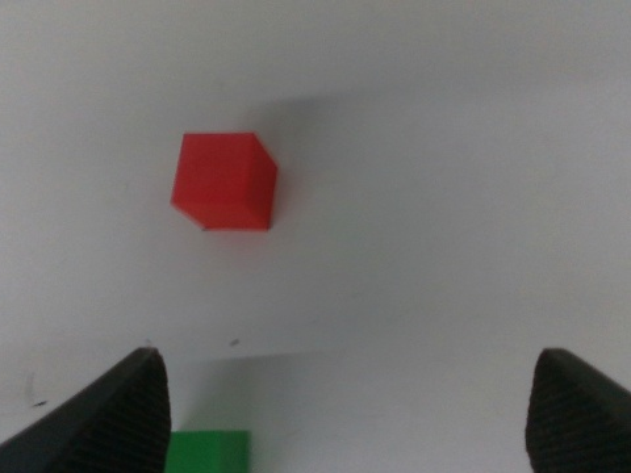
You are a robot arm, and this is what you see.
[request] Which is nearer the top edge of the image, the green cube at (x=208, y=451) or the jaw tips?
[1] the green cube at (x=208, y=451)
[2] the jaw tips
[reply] [2] the jaw tips
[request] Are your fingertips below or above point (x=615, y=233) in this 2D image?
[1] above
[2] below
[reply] [2] below
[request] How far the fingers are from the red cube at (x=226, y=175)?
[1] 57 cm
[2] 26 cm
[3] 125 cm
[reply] [2] 26 cm
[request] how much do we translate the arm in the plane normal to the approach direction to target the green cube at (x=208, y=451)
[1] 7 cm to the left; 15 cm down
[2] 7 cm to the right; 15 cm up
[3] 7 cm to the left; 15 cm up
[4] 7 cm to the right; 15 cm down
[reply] [1] 7 cm to the left; 15 cm down
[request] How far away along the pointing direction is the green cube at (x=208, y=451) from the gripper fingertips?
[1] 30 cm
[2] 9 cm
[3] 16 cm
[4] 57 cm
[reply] [3] 16 cm
